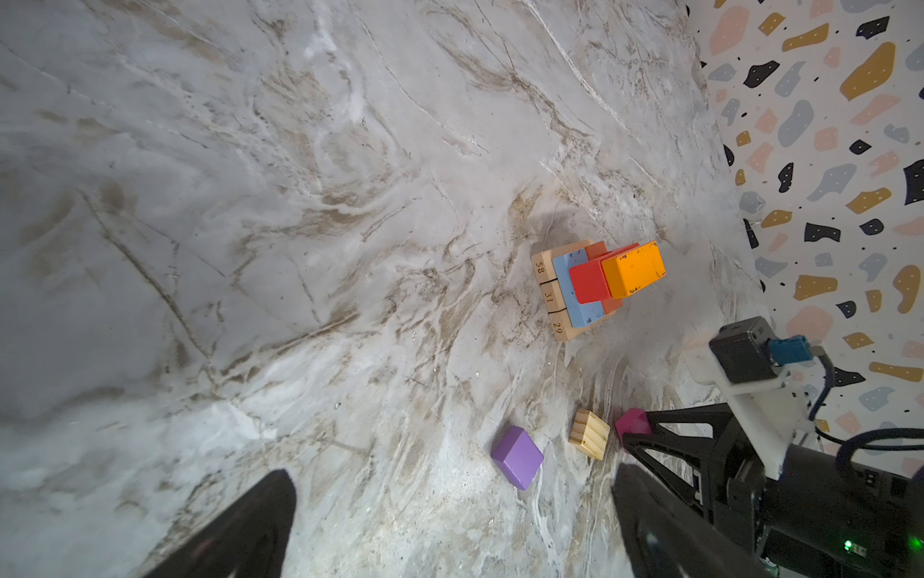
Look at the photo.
Question: Is the purple cube at pixel 518,456 under 20 mm wide? Reply YES or NO.
Answer: NO.

Question: Picture-wise, is the purple cube at pixel 518,456 up or down from the light blue block at pixel 585,314?
Answer: down

